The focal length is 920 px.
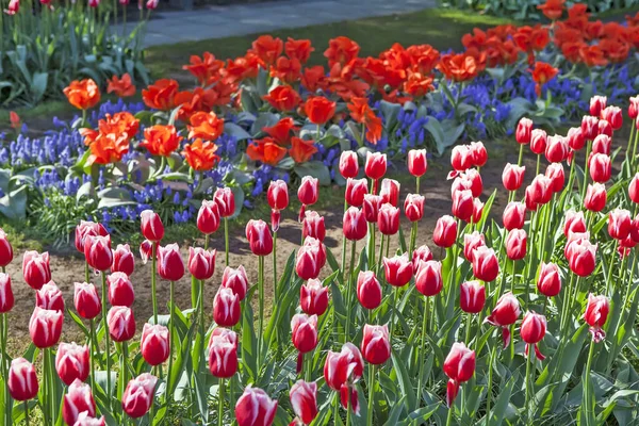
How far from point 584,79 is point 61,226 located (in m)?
4.29

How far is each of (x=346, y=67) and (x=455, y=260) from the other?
116 inches

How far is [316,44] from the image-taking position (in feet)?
28.1

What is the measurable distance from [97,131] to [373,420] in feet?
8.85

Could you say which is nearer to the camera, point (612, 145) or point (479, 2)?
point (612, 145)

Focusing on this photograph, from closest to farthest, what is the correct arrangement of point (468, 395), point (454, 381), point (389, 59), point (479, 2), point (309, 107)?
point (454, 381) < point (468, 395) < point (309, 107) < point (389, 59) < point (479, 2)

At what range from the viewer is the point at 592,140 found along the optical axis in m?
3.67

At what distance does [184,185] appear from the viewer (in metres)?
4.64

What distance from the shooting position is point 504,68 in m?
6.73

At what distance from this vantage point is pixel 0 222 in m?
4.48

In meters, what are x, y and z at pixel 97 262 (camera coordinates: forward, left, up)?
(2.24, 0.54, -0.12)

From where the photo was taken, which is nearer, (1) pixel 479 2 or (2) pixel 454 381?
(2) pixel 454 381

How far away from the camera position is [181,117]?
5.14 meters

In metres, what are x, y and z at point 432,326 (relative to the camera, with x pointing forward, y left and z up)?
(2.91, -0.36, -0.36)

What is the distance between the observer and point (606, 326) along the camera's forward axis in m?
2.85

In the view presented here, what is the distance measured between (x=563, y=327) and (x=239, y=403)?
1.35m

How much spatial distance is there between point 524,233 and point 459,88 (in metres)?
3.66

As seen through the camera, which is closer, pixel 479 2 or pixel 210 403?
pixel 210 403

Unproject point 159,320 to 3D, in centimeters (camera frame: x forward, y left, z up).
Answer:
(298, 52, -35)

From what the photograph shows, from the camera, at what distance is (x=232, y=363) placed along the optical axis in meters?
1.87

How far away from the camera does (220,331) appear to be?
6.28ft

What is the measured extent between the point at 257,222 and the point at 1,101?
444 cm

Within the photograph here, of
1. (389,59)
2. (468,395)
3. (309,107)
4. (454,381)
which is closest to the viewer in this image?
(454,381)
